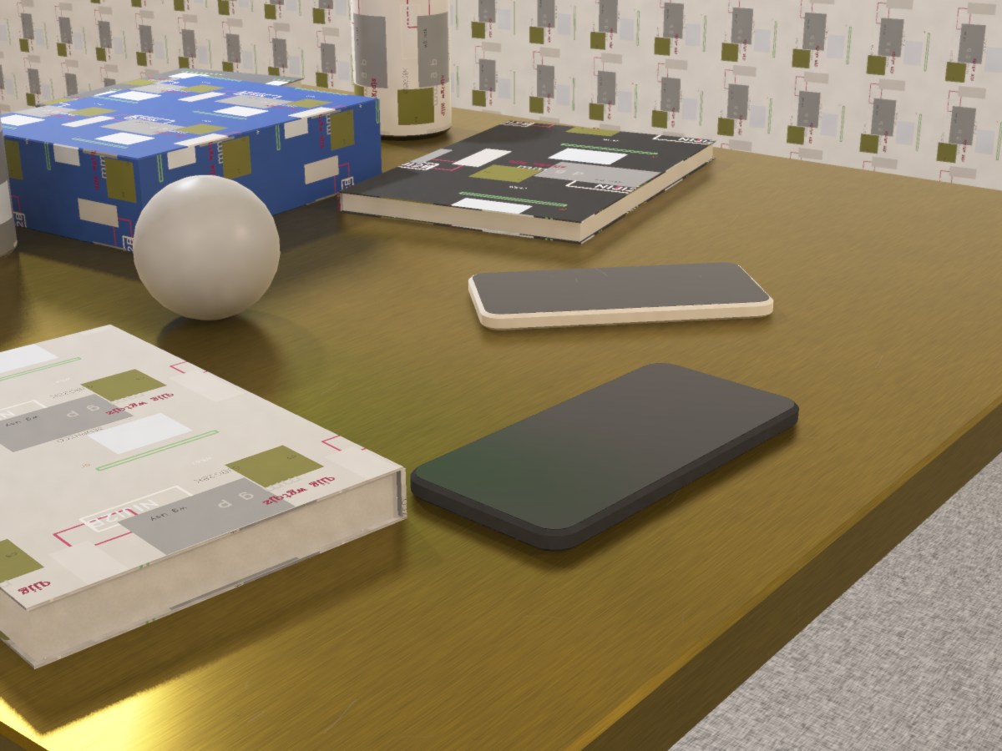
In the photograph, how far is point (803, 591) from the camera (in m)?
0.487

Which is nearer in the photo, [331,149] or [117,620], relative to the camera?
[117,620]

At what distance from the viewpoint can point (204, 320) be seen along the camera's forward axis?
703mm

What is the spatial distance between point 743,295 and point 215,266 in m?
0.256

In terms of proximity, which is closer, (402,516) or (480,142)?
(402,516)

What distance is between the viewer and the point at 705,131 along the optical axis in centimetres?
390.0

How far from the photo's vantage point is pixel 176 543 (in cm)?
45.1

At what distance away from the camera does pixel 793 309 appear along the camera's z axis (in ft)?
2.369

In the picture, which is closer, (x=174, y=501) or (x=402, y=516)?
(x=174, y=501)

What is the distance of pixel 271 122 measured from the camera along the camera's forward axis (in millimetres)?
881

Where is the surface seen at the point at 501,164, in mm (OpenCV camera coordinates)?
(0, -140, 957)

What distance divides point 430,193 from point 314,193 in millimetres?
81

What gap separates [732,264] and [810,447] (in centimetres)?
21.8

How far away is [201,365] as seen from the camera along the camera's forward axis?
65.3cm

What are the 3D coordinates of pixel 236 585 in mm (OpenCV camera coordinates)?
(-85, 68, 466)

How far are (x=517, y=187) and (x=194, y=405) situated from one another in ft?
1.278

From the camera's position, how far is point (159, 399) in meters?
0.561
